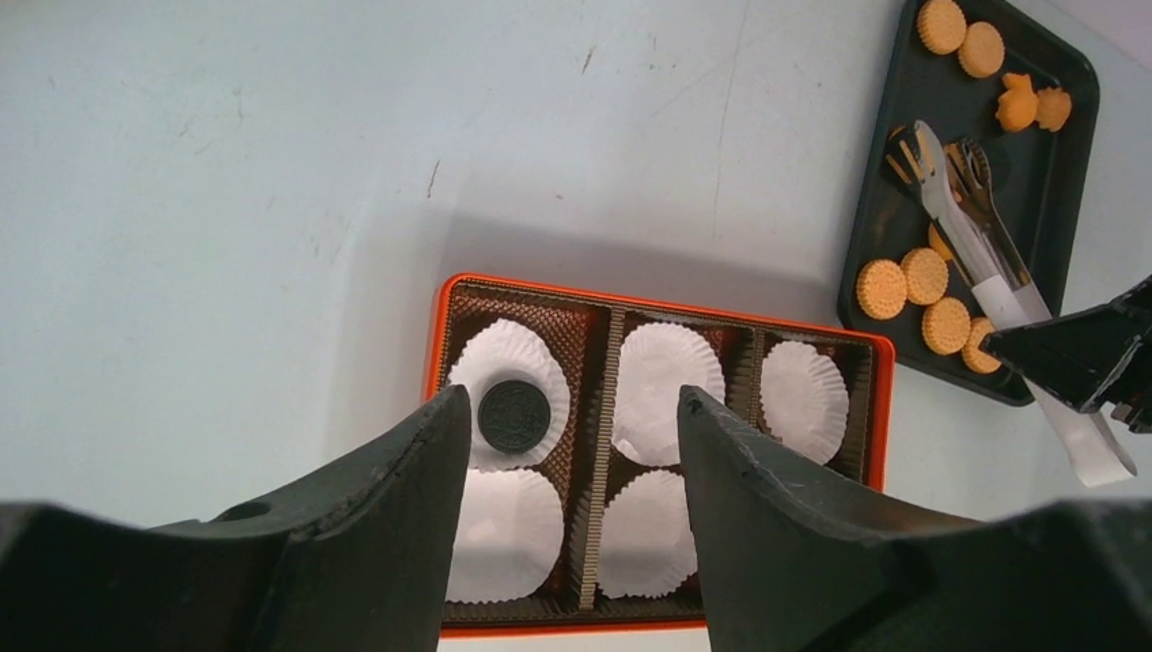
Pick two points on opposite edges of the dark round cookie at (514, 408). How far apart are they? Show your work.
Physical span ≈ 4.5 cm
Edge pixels: (514, 381), (514, 453)
Span in the image = 453 − 381 = 72 px
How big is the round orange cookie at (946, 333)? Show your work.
Physical span ≈ 4.9 cm
Edge pixels: (946, 298), (946, 355)
Span in the image = 355 − 298 = 57 px
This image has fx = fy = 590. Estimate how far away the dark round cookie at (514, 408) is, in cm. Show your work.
Distance = focal length × physical span / span in the image = 590 × 4.5 / 72 = 36.9 cm
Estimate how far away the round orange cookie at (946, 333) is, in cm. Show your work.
Distance = focal length × physical span / span in the image = 590 × 4.9 / 57 = 50.7 cm
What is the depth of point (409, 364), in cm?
36.4
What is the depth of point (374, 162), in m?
0.360
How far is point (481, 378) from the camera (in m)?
0.365
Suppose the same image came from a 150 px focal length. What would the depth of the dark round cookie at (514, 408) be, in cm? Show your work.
Distance = focal length × physical span / span in the image = 150 × 4.5 / 72 = 9.4 cm
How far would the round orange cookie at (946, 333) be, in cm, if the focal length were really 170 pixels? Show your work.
Distance = focal length × physical span / span in the image = 170 × 4.9 / 57 = 14.6 cm
